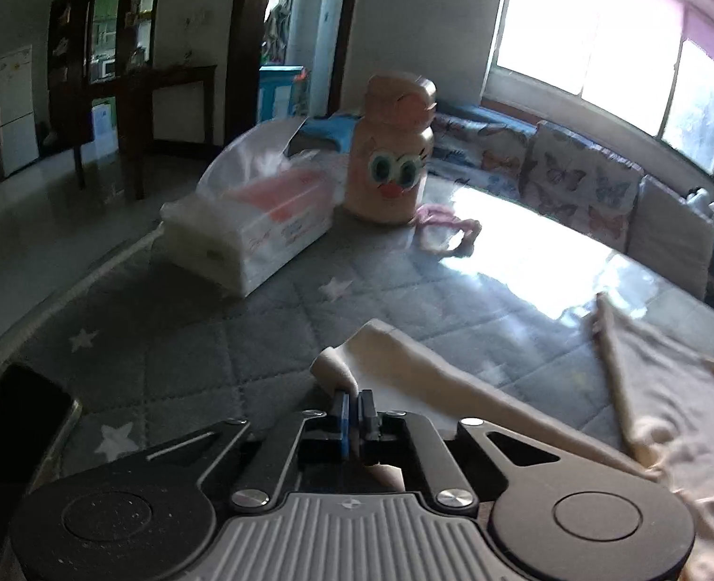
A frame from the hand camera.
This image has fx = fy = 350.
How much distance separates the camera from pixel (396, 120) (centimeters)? 29.6 cm
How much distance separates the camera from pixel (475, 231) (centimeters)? 36.1 cm
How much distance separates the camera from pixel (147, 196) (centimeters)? 192.1 cm
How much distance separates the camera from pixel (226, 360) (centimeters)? 19.7 cm
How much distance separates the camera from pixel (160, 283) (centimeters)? 24.1 cm
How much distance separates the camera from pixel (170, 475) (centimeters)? 5.9 cm
